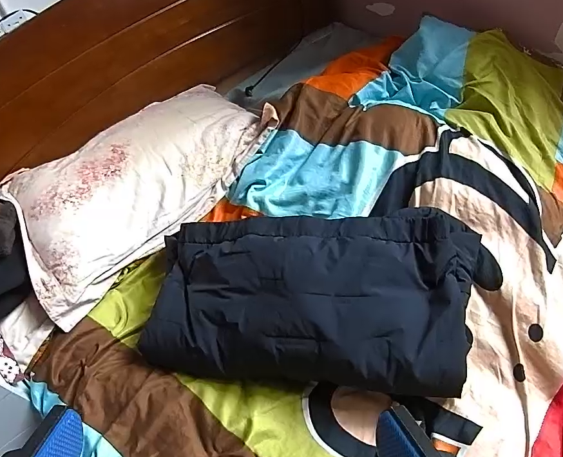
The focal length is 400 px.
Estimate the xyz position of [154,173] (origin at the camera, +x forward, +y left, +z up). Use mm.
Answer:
(829, 269, 125)

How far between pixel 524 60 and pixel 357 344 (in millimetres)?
900

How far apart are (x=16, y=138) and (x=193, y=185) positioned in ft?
1.829

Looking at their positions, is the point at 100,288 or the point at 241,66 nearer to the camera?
the point at 100,288

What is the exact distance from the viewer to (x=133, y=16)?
974 mm

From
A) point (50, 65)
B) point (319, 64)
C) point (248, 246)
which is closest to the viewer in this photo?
point (248, 246)

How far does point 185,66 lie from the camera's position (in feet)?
3.750

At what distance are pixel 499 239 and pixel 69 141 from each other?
108.8cm

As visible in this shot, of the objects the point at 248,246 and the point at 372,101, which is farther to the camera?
the point at 372,101

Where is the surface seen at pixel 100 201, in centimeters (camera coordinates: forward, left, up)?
(75.9, 36.8, 6.6)

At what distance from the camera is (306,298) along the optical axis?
0.564 m

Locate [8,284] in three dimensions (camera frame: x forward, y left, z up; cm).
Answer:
(65.7, 54.5, -9.3)

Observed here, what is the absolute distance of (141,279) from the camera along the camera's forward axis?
0.786 m

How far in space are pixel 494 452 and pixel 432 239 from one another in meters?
0.343

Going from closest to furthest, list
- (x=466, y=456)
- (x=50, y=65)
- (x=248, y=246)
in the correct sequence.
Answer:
(x=466, y=456)
(x=248, y=246)
(x=50, y=65)

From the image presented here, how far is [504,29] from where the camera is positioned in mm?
949

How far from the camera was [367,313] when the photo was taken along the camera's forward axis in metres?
0.545

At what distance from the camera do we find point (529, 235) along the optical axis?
60.5cm

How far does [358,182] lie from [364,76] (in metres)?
0.387

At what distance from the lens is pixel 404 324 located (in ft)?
1.756

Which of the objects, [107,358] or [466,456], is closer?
[466,456]

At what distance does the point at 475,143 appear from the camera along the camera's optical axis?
74.6cm

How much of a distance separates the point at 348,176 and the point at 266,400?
452mm
